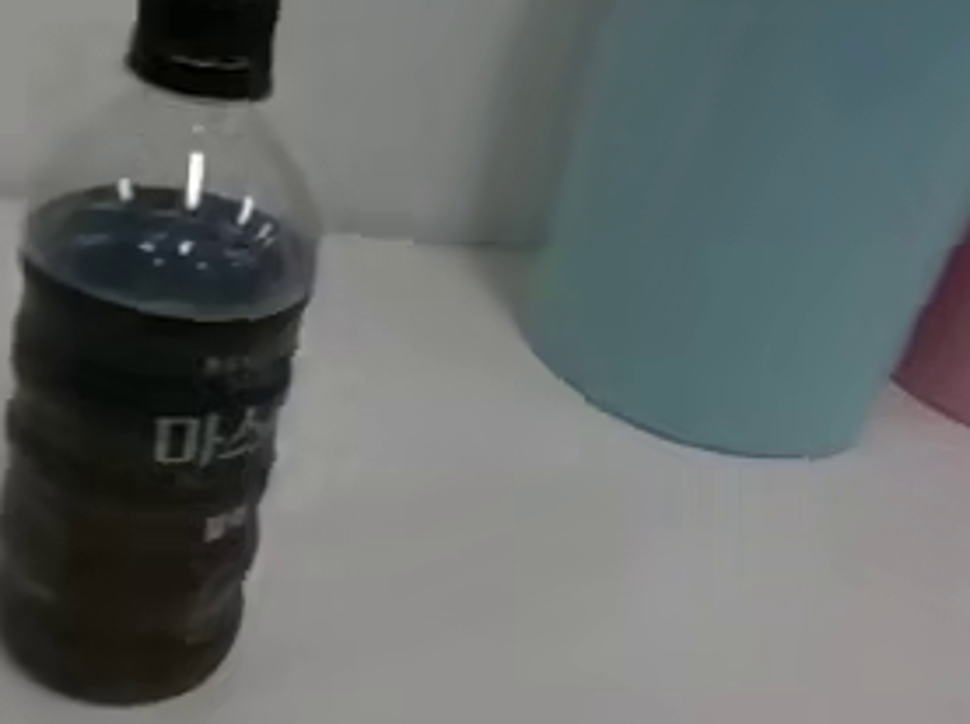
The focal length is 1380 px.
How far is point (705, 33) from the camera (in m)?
0.47
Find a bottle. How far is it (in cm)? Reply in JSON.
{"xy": [152, 403], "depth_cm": 30.5}
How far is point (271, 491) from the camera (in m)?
0.46
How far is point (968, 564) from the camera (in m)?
0.50
